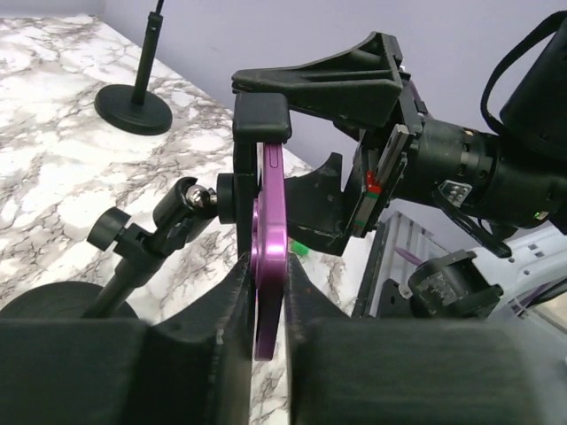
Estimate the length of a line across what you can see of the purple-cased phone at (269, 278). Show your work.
Real span: about 8.7 cm
Endpoints: (269, 144), (269, 359)
Span in pixels = 359 - 144 = 215 px
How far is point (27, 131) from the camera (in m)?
0.418
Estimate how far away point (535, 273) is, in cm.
36.7
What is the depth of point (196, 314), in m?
0.083
